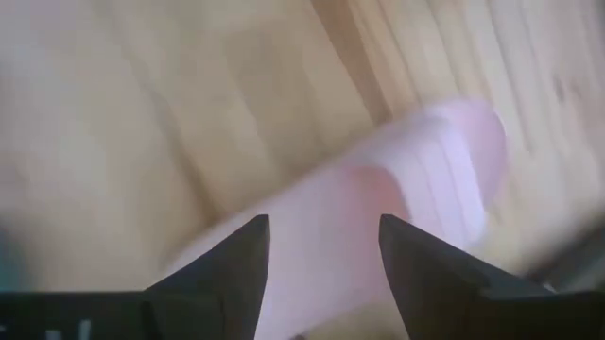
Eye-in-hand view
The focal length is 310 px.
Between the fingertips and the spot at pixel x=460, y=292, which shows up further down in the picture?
The spot at pixel x=460, y=292

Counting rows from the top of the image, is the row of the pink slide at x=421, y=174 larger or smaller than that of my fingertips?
Smaller

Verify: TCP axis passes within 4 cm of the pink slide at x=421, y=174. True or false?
False

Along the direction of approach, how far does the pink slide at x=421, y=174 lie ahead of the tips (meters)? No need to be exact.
0.11 m

